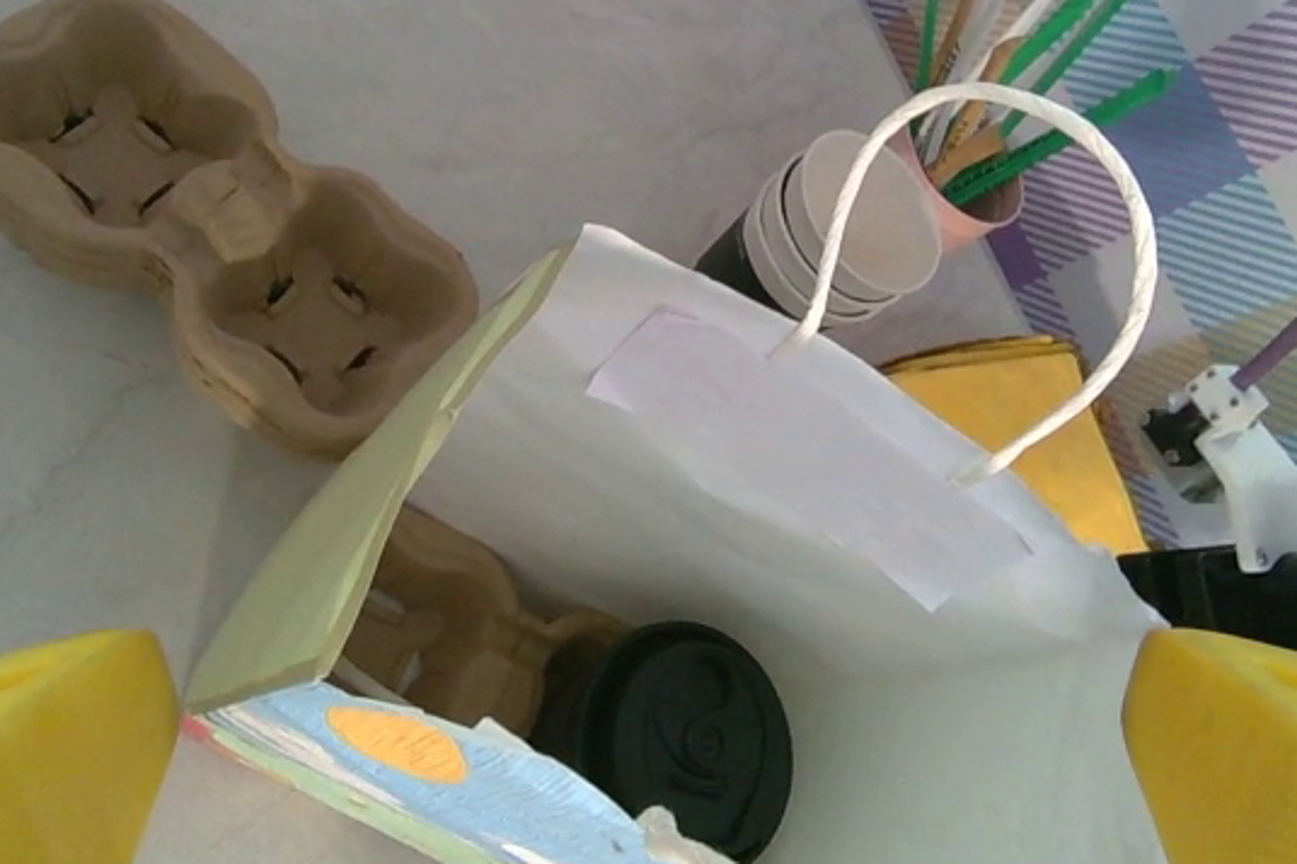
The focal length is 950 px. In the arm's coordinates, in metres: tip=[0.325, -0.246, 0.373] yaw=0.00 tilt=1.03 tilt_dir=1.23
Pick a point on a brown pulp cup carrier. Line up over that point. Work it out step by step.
Brown pulp cup carrier: pixel (100, 124)
Going straight down, the gripper lands at: (340, 755)
Offset right in the picture ≈ -0.095 m
Offset up in the picture ≈ 0.251 m
Picture right, in the arm's axes = (cos(yaw), sin(yaw)) = (cos(0.00), sin(0.00)) = (1.000, 0.000)
Picture up, in the arm's axes = (-sin(yaw), cos(yaw)) = (0.000, 1.000)
Move = offset right × picture right + offset up × picture up = -0.095 × (1.000, 0.000) + 0.251 × (0.000, 1.000) = (-0.095, 0.251) m
Goal = tip + move = (0.325, -0.246) + (-0.095, 0.251) = (0.230, 0.005) m
Distance to move = √((-0.095)² + 0.251²) = 0.268 m
Lined up before moving (within 0.02 m)? 0.268 ≥ 0.02, so no
